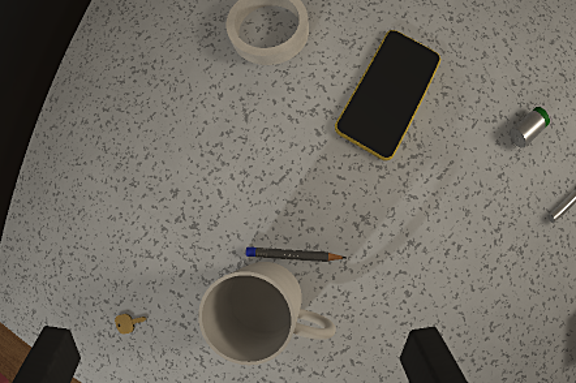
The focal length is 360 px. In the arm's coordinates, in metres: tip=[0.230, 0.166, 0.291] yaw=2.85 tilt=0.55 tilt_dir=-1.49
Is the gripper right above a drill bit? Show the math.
Drill bit: pixel (575, 194)
Spot straight below the gripper: (300, 263)
Offset right in the picture ~ 0.334 m
Offset up in the picture ~ 0.059 m
Picture right, in the arm's axes = (cos(yaw), sin(yaw)) = (cos(2.85), sin(2.85)) = (-0.958, 0.287)
Picture up, in the arm's axes = (-sin(yaw), cos(yaw)) = (-0.287, -0.958)
Move = offset right * picture right + offset up * picture up = 0.334 * (-0.958, 0.287) + 0.059 * (-0.287, -0.958) = (-0.337, 0.039) m
Goal = tip + move = (0.230, 0.166) + (-0.337, 0.039) = (-0.107, 0.205) m
Length of the move = sqrt((-0.337)**2 + 0.039**2) = 0.339 m
Lined up (within 0.02 m)? 0.339 >= 0.02, so no
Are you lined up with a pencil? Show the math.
Pencil: pixel (292, 254)
Spot straight below the gripper: (300, 263)
Offset right in the picture ~ -0.008 m
Offset up in the picture ~ 0.010 m
Picture right, in the arm's axes = (cos(yaw), sin(yaw)) = (cos(2.85), sin(2.85)) = (-0.958, 0.287)
Picture up, in the arm's axes = (-sin(yaw), cos(yaw)) = (-0.287, -0.958)
Move = offset right * picture right + offset up * picture up = -0.008 * (-0.958, 0.287) + 0.010 * (-0.287, -0.958) = (0.005, -0.012) m
Goal = tip + move = (0.230, 0.166) + (0.005, -0.012) = (0.235, 0.154) m
Length of the move = sqrt(0.005**2 + (-0.012)**2) = 0.013 m
Lined up (within 0.02 m)? 0.013 < 0.02, so yes
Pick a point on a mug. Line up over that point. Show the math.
Mug: pixel (257, 314)
Spot straight below the gripper: (300, 263)
Offset right in the picture ~ -0.045 m
Offset up in the picture ~ -0.055 m
Picture right, in the arm's axes = (cos(yaw), sin(yaw)) = (cos(2.85), sin(2.85)) = (-0.958, 0.287)
Picture up, in the arm's axes = (-sin(yaw), cos(yaw)) = (-0.287, -0.958)
Move = offset right * picture right + offset up * picture up = -0.045 * (-0.958, 0.287) + (-0.055) * (-0.287, -0.958) = (0.059, 0.040) m
Goal = tip + move = (0.230, 0.166) + (0.059, 0.040) = (0.289, 0.206) m
Length of the move = sqrt(0.059**2 + 0.040**2) = 0.071 m
Lined up to begin with (within 0.02 m)? 0.071 >= 0.02, so no
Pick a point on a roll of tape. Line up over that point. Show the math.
Roll of tape: pixel (261, 1)
Spot straight below the gripper: (300, 263)
Offset right in the picture ~ -0.036 m
Offset up in the picture ~ 0.309 m
Picture right, in the arm's axes = (cos(yaw), sin(yaw)) = (cos(2.85), sin(2.85)) = (-0.958, 0.287)
Picture up, in the arm's axes = (-sin(yaw), cos(yaw)) = (-0.287, -0.958)
Move = offset right * picture right + offset up * picture up = -0.036 * (-0.958, 0.287) + 0.309 * (-0.287, -0.958) = (-0.054, -0.306) m
Goal = tip + move = (0.230, 0.166) + (-0.054, -0.306) = (0.176, -0.140) m
Length of the move = sqrt((-0.054)**2 + (-0.306)**2) = 0.311 m
Lined up to begin with (within 0.02 m)? 0.311 >= 0.02, so no
